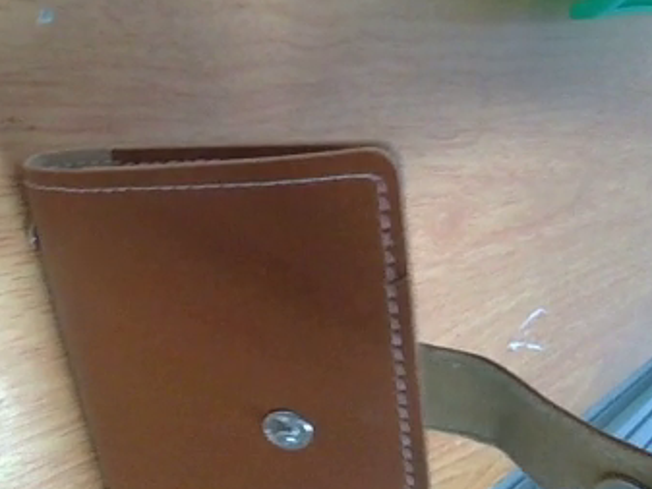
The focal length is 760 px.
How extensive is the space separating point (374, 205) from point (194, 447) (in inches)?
2.64

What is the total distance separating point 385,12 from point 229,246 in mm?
142

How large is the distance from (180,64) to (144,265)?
63 millimetres

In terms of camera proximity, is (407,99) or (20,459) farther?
(407,99)

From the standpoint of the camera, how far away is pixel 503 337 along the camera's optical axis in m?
0.364

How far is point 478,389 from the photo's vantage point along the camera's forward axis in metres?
0.141

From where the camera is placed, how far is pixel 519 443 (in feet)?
0.456

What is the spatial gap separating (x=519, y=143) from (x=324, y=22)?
0.497 ft

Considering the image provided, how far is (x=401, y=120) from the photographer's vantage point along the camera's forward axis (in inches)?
10.24

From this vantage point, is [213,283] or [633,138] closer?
[213,283]

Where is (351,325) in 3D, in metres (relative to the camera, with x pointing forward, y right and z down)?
(0.125, 0.004, 0.013)

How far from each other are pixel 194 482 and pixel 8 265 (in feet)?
0.192

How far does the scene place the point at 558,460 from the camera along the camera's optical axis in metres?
0.134

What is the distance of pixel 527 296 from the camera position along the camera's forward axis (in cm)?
37.9

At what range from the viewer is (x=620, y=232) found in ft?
1.598

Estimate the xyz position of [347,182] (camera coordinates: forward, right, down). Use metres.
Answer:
(0.115, 0.003, -0.009)

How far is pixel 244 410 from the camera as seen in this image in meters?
0.141

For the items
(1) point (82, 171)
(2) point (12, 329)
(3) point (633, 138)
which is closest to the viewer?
(1) point (82, 171)

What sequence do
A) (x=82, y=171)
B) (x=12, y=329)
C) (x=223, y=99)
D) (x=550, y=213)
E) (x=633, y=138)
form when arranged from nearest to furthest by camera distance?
(x=82, y=171)
(x=12, y=329)
(x=223, y=99)
(x=550, y=213)
(x=633, y=138)

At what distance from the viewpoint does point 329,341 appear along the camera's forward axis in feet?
0.421

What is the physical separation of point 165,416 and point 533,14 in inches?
10.03

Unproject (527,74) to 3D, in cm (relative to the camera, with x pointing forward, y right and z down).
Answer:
(33.8, 8.6, -7.3)

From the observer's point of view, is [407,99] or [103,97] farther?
[407,99]
